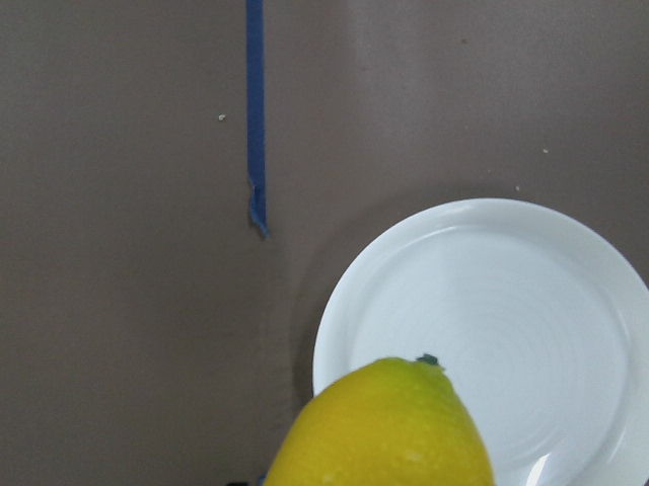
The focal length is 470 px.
I want to know how far the lemon at column 390, row 430 is from the spot at pixel column 269, row 352. Tell me briefly. They're about 122 millimetres apart.
I want to know how far the spot at pixel column 202, row 182 is from the plate at column 507, row 294. Tell me briefly. They're about 181 millimetres apart.
I want to know how far the spot at pixel column 194, row 220 is from the spot at pixel column 248, row 248. Tell me briefly. They're about 35 millimetres apart.
I want to know how far the spot at pixel column 321, row 55 is from the spot at pixel column 265, row 221. Tell me briefly. They're about 102 millimetres apart.
Which lies at the greater depth: the plate at column 507, row 294 or the lemon at column 390, row 430? Tell me briefly. The plate is the farther one.
If I'm looking through this camera, how far away is the spot at pixel column 269, row 352? Tell me briefly. Around 259 millimetres.
In this photo, does the spot at pixel column 202, row 182 lie less than 560 millimetres from the point the shot was taken from? (yes/no) yes
Please report the distance between the lens and the spot at pixel column 194, row 220. Tell me briefly. Close to 263 millimetres.
